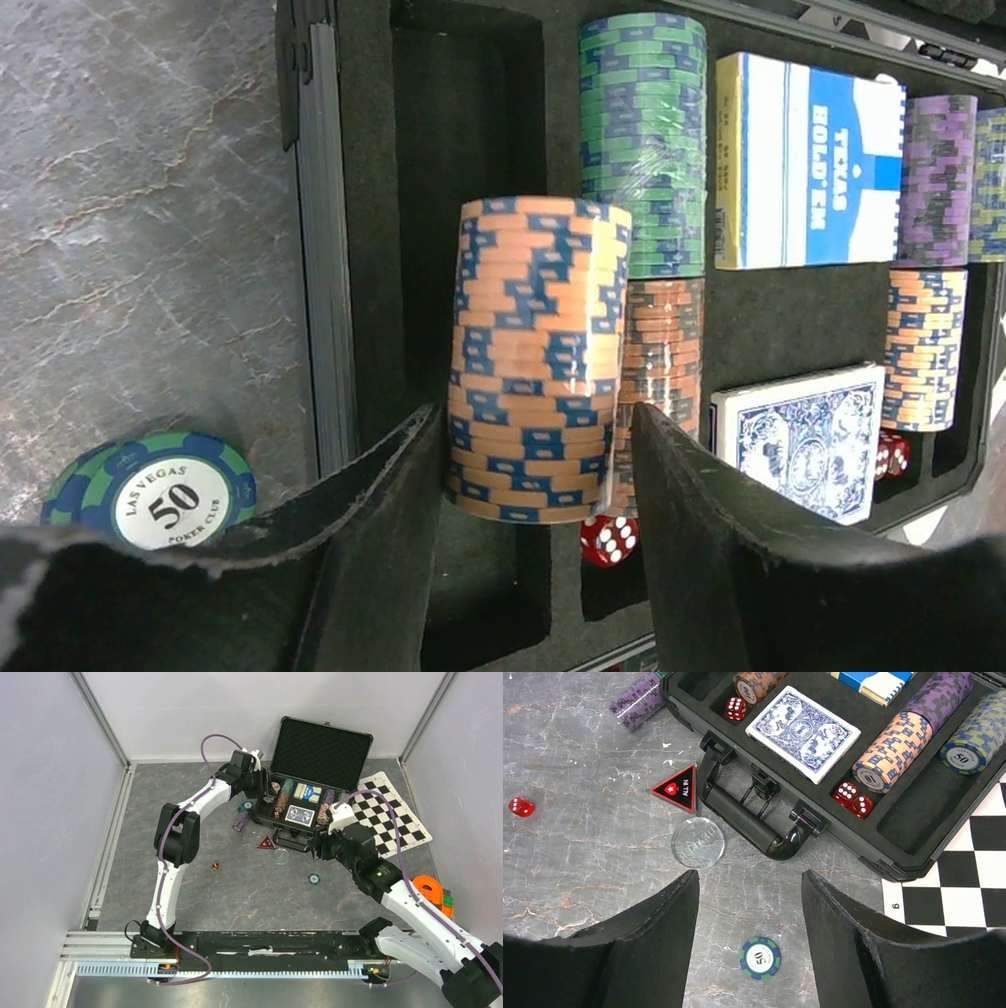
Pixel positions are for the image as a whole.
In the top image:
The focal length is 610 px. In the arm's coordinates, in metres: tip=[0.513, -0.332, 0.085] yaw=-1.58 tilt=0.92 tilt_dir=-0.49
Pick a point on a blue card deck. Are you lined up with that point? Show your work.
Blue card deck: pixel (805, 441)
Spot straight below the gripper: (539, 413)
Gap right in the image ≈ 0.118 m
Gap up in the image ≈ -0.027 m
Image right, in the arm's axes = (cos(yaw), sin(yaw)) = (cos(-1.58), sin(-1.58)) = (-0.009, -1.000)
Image up, in the arm's axes = (-sin(yaw), cos(yaw)) = (1.000, -0.009)
Move = gap right · image right + gap up · image up = 0.118 · (-0.009, -1.000) + (-0.027) · (1.000, -0.009) = (-0.028, -0.118) m
New position = tip + move = (0.513, -0.332) + (-0.028, -0.118) = (0.485, -0.450) m
Distance to move = √((-0.028)² + (-0.118)²) = 0.121 m
Lined up (within 0.02 m)? 0.121 ≥ 0.02, so no
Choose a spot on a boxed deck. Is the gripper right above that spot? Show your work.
Boxed deck: pixel (805, 161)
Spot straight below the gripper: (539, 413)
Gap right in the image ≈ 0.104 m
Gap up in the image ≈ 0.071 m
Image right, in the arm's axes = (cos(yaw), sin(yaw)) = (cos(-1.58), sin(-1.58)) = (-0.009, -1.000)
Image up, in the arm's axes = (-sin(yaw), cos(yaw)) = (1.000, -0.009)
Move = gap right · image right + gap up · image up = 0.104 · (-0.009, -1.000) + 0.071 · (1.000, -0.009) = (0.070, -0.105) m
New position = tip + move = (0.513, -0.332) + (0.070, -0.105) = (0.583, -0.437) m
Distance to move = √(0.070² + (-0.105)²) = 0.126 m
Lined up (within 0.02 m)? 0.126 ≥ 0.02, so no
